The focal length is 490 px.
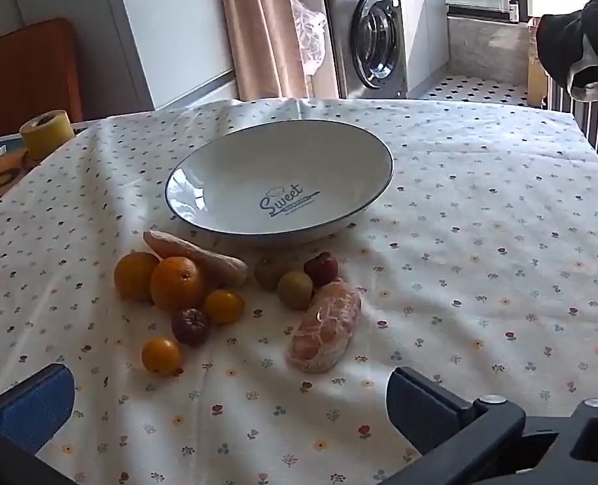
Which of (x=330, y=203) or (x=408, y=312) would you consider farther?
(x=330, y=203)

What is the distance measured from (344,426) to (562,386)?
0.140 meters

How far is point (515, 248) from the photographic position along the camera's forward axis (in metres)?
0.368

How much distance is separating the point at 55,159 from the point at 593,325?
0.656 m

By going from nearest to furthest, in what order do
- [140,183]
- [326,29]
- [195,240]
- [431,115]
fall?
[195,240] < [140,183] < [431,115] < [326,29]

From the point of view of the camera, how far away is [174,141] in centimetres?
61.6

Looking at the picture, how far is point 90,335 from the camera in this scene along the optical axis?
1.134ft

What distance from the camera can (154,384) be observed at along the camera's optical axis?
0.304 metres

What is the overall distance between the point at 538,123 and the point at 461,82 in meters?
2.367

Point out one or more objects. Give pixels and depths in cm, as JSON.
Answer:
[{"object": "empty plate", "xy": [370, 160], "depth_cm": 45.1}, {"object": "wrapped peeled citrus", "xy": [326, 334], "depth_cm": 29.7}, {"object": "long pale root", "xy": [197, 251], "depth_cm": 35.5}, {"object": "tablecloth", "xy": [476, 245], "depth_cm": 37.7}, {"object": "small orange", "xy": [161, 354], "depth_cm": 30.1}, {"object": "dark round fruit", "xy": [192, 326], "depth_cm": 31.8}]

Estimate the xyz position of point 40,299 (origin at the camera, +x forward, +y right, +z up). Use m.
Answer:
(0.385, -0.226, -0.050)

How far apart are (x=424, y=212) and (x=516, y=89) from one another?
8.424 feet

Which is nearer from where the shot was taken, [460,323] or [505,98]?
[460,323]

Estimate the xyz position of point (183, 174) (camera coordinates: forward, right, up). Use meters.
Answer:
(0.464, -0.112, 0.067)

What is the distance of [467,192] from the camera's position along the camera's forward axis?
1.438ft

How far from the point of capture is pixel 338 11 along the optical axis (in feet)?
5.619

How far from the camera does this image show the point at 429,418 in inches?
4.31

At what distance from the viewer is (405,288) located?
350mm
